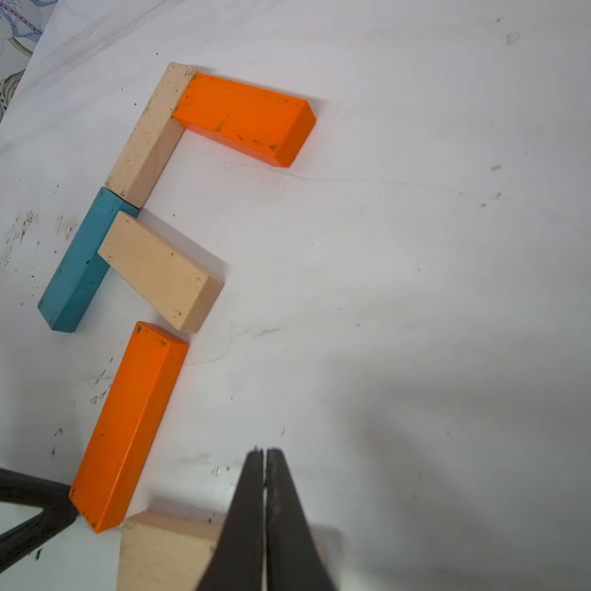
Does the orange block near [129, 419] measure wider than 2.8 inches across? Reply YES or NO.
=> NO
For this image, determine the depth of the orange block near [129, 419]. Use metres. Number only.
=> 0.158
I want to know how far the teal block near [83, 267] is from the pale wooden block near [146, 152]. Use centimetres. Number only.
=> 7.8
